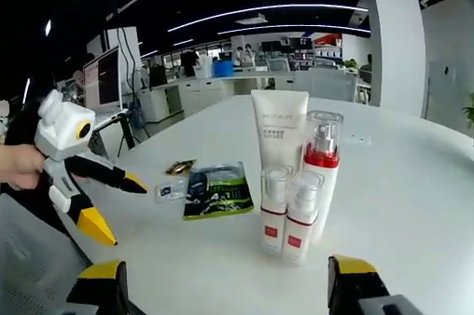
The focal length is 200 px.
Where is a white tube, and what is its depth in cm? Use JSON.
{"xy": [281, 110], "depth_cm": 18.7}
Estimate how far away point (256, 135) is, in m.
0.567
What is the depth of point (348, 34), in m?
3.615
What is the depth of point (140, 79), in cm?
322.3
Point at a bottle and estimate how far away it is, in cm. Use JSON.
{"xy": [306, 189], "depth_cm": 15.8}
